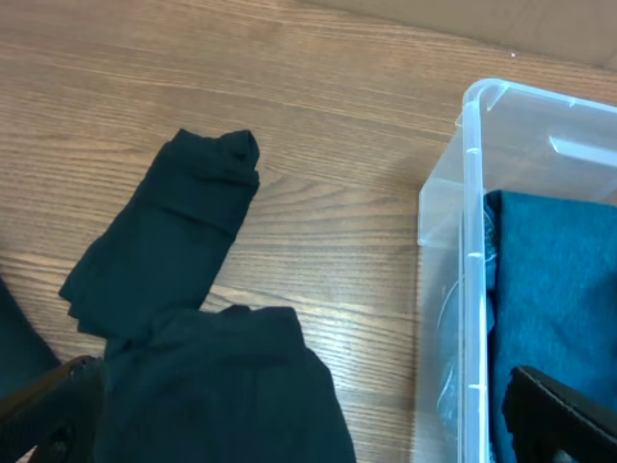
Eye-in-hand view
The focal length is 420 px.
For the surface at (528,116) and the surface at (257,90), which is farther from the camera? surface at (257,90)
For the surface at (185,353) and the surface at (396,189), which is farther from the camera? surface at (396,189)
For the surface at (251,104) and the surface at (68,413), which is farther from the camera? surface at (251,104)
Looking at this photo, what's the depth of the surface at (585,377) in m? 0.320
Distance from the surface at (257,90) to the surface at (185,353) in m? 0.291
